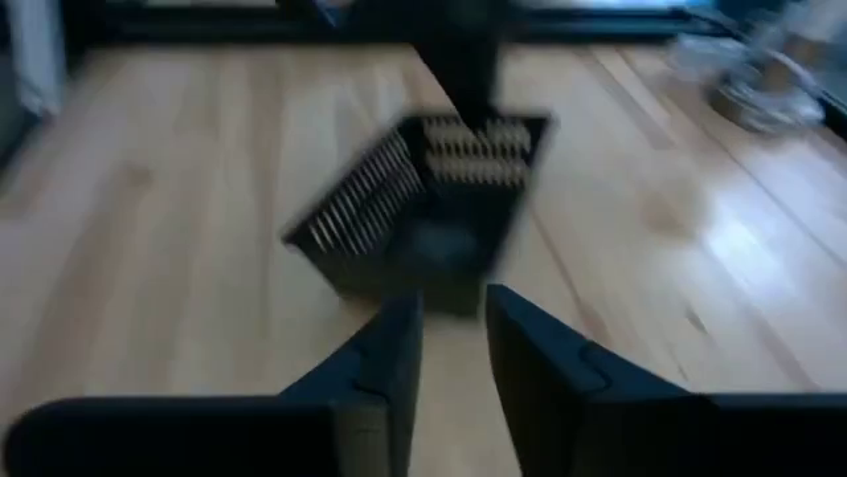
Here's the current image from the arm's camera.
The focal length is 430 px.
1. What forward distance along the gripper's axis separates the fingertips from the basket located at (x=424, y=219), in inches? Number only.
7.7
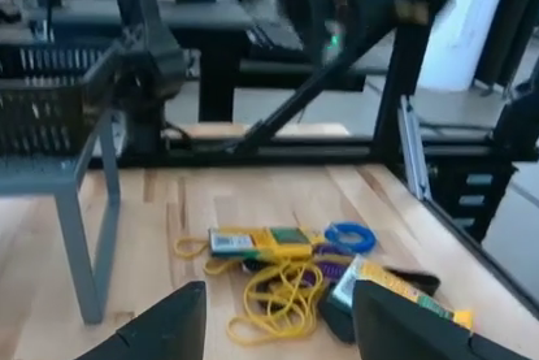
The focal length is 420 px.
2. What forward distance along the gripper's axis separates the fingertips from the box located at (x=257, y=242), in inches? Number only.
11.2
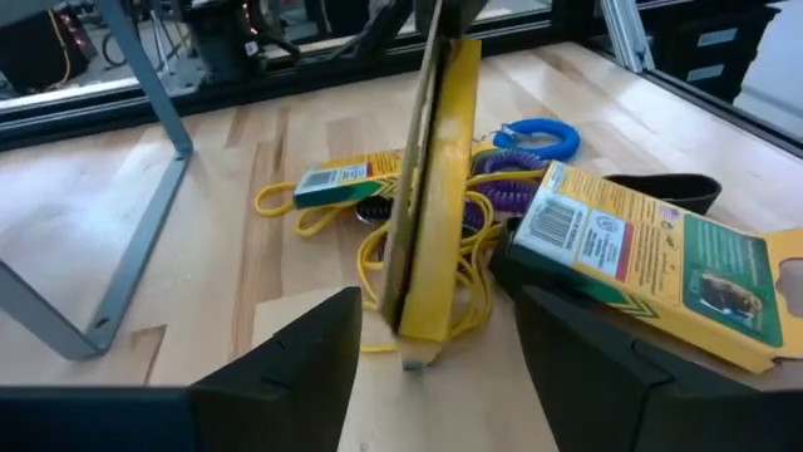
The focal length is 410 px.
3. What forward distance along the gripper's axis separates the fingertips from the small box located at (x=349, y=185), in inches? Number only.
4.7
